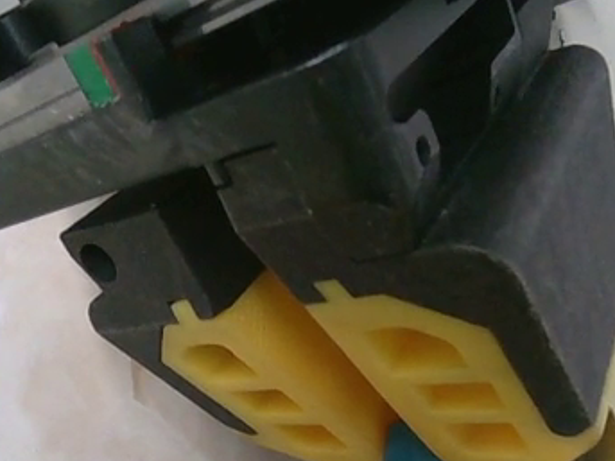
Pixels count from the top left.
please estimate depth for the point at (476,375)
I need it in cm. -> roughly 8.2 centimeters
please estimate depth for the point at (167,194)
I need it in cm. -> roughly 8.7 centimeters
please estimate depth for the point at (49,124)
I need it in cm. -> roughly 7.9 centimeters
please estimate depth for the point at (373,370)
I need it in cm. -> roughly 8.8 centimeters
please estimate depth for the point at (298,381)
I need it in cm. -> roughly 10.0 centimeters
